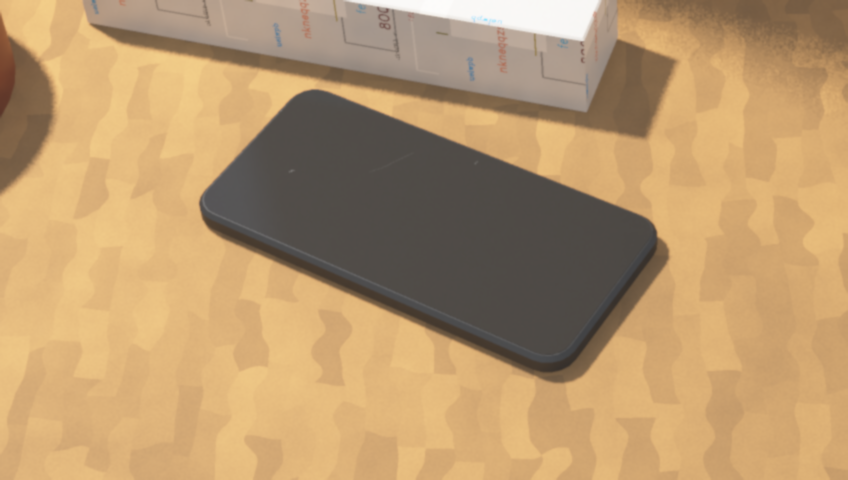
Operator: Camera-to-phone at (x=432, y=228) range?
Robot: The camera is 30 inches from the phone at (x=432, y=228).
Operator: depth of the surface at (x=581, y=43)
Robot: It's about 30 inches away.
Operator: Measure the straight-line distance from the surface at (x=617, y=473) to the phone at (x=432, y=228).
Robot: About 5 inches apart.
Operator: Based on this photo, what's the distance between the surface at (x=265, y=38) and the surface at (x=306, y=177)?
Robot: About 3 inches apart.
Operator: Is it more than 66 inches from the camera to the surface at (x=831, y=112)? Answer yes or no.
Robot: no
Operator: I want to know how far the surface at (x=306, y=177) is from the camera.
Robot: Maybe 30 inches.
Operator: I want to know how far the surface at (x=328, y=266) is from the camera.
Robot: The camera is 29 inches from the surface at (x=328, y=266).
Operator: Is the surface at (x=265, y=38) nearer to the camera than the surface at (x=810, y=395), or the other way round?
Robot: The surface at (x=810, y=395) is nearer the lens.
